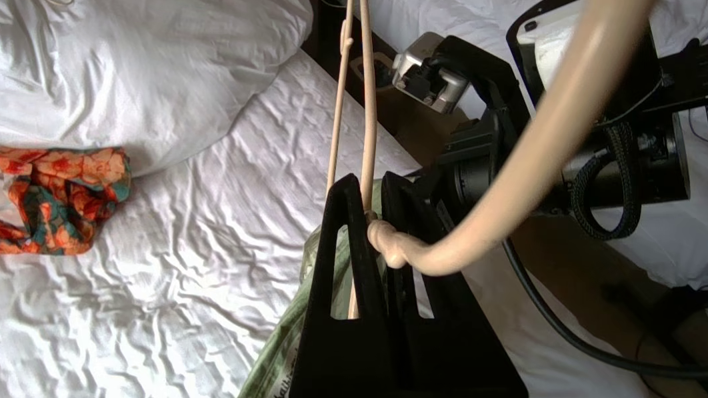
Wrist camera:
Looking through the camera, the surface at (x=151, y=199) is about 985 millimeters away.
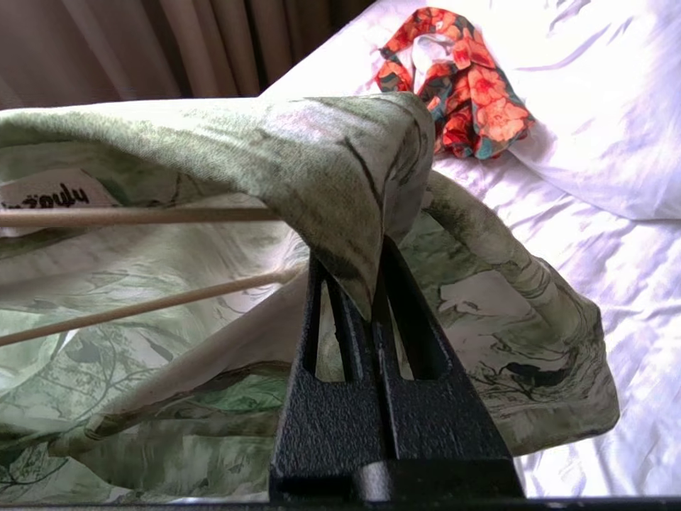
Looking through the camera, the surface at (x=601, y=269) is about 824 millimeters away.
